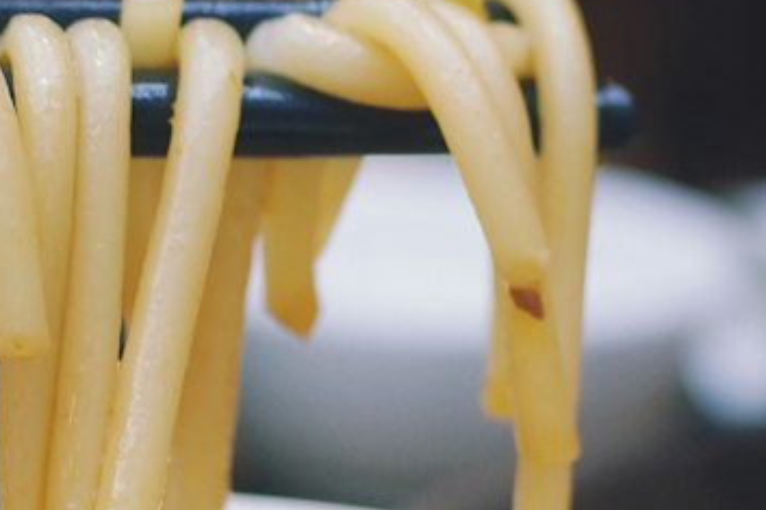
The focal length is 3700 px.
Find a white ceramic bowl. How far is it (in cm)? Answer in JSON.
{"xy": [437, 343], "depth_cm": 72.0}
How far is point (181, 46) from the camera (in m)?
0.473
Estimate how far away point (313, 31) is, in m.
0.474
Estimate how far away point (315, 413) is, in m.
0.728
